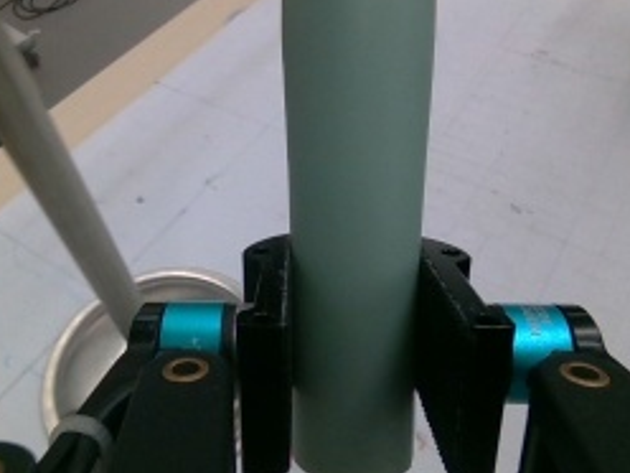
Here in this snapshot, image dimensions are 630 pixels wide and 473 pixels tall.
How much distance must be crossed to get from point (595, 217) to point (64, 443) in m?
0.409

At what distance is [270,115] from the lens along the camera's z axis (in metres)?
0.485

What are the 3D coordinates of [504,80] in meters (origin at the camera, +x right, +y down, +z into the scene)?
(0.170, -0.140, 0.505)

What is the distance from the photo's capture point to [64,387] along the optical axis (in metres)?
0.325

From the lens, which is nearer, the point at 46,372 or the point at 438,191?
the point at 46,372

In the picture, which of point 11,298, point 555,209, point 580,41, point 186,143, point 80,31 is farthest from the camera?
point 80,31

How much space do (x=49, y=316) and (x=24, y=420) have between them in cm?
7.2

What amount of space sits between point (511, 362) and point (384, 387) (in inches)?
1.06

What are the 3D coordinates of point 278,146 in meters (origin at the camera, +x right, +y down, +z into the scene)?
(-0.031, -0.075, 0.460)

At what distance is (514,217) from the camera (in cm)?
40.0

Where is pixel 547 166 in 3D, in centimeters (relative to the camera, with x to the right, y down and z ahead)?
(17.9, -5.4, 43.2)

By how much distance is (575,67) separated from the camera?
51.3cm

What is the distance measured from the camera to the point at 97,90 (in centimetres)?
52.5

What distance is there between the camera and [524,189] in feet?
1.368

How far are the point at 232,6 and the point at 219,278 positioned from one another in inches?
14.74

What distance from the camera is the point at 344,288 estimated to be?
9.3 centimetres

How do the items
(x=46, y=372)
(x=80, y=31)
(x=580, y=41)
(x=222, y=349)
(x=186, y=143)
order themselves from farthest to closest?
(x=80, y=31), (x=580, y=41), (x=186, y=143), (x=46, y=372), (x=222, y=349)

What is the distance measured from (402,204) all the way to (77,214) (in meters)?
0.161

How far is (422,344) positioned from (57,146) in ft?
0.511

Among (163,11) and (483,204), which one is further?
(163,11)

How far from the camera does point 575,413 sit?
6.2cm

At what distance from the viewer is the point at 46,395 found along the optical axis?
0.317m

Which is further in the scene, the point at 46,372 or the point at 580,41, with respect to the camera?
the point at 580,41
